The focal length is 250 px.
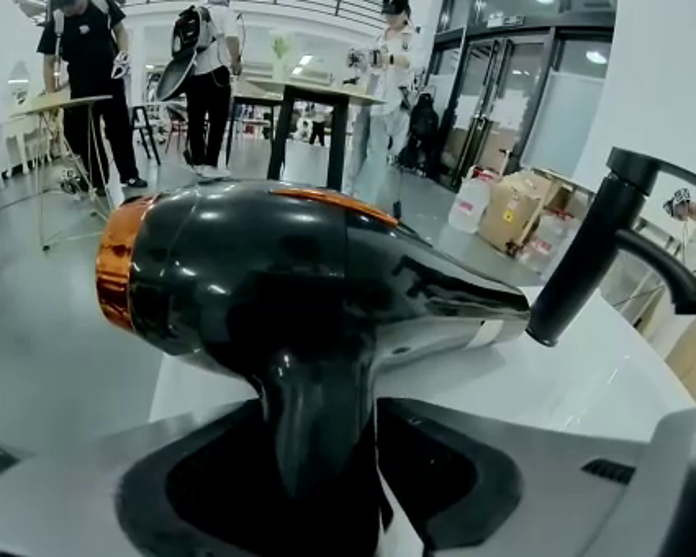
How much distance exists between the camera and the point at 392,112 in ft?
4.888

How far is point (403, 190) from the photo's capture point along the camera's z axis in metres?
2.737

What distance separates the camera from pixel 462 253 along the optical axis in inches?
64.16

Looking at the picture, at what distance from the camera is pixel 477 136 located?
3109 mm

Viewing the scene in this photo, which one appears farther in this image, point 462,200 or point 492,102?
point 492,102

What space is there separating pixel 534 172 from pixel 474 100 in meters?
2.003

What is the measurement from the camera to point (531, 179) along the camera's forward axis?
193.3 centimetres

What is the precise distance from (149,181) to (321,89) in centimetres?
165.6

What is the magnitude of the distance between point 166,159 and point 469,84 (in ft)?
14.195

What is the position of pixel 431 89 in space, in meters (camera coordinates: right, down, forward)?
(1.547, -3.384, 3.772)

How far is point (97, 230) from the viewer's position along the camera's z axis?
0.939 meters

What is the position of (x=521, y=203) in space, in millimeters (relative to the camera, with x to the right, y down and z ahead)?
(1371, -591, 1727)

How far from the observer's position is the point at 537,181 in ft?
6.079

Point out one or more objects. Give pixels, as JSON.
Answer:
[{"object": "hair dryer", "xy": [297, 277]}]

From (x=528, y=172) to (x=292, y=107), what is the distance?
7.079ft

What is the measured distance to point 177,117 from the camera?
2416 mm
